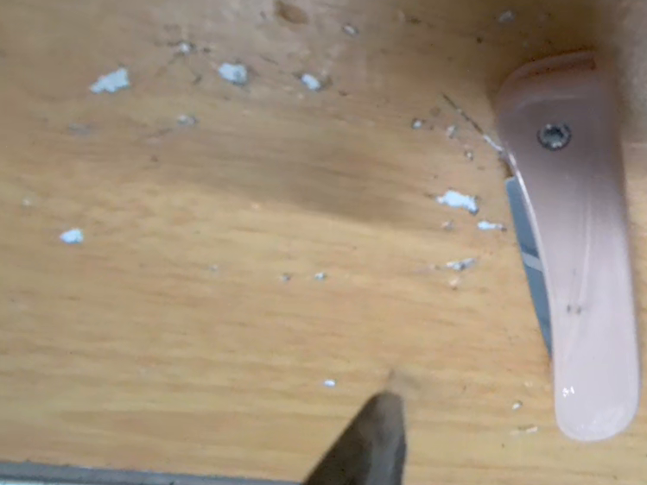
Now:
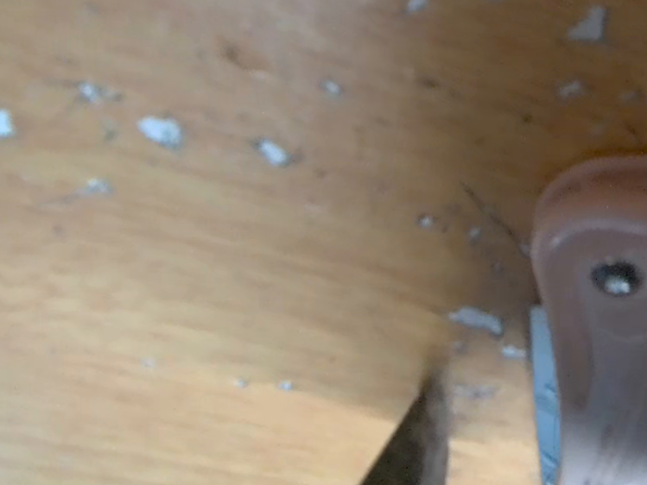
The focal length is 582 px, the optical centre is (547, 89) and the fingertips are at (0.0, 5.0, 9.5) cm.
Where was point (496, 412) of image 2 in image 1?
[479, 281]
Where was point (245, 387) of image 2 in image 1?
[288, 281]
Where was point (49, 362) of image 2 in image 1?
[137, 276]
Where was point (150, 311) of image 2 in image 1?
[218, 220]
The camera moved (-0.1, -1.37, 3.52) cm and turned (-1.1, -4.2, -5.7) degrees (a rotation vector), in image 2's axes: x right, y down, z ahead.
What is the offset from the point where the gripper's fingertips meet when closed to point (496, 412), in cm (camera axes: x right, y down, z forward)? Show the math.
Match in image 1: (479, 281)
Lens distortion: small
With the camera's turn undone = (479, 281) rotated by (1.1, 4.2, 5.7) degrees = (504, 262)
Disparity in y = 262 - 412 = -150 px
Pixels from centre = 262 - 89 = 173 px
Depth = (focal length * move down - pixels from centre * move ahead) / disparity = (582 * (-1.37) - 173 * 3.52) / (-150) = (-797.34 - 608.96) / (-150) = -1406.3 / (-150) = 9.4 cm
Right of the camera: about -0.8 cm
Down from the camera: about 4.9 cm
From the fingertips = (right, down, depth) - fingertips = (-0.8, 4.9, 9.4) - (0.0, 5.0, 9.5) = (-0.8, -0.1, -0.1) cm
Is that point where the fingertips would close? yes
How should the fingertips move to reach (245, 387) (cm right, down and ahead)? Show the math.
Match in image 1: (288, 281)
Lens distortion: small
With the camera's turn undone = (288, 281) rotated by (1.1, 4.2, 5.7) degrees = (322, 240)
Disparity in y = 240 - 387 = -147 px
Pixels from centre = 240 - 89 = 151 px
Depth = (focal length * move down - pixels from centre * move ahead) / disparity = (582 * (-1.37) - 151 * 3.52) / (-147) = (-797.34 - 531.52) / (-147) = -1328.86 / (-147) = 9.0 cm
Right of the camera: about -4.7 cm
Down from the camera: about 4.4 cm
From the fingertips = (right, down, depth) - fingertips = (-4.7, 4.4, 9.0) - (0.0, 5.0, 9.5) = (-4.7, -0.6, -0.5) cm
Is that point where the fingertips would close? maybe
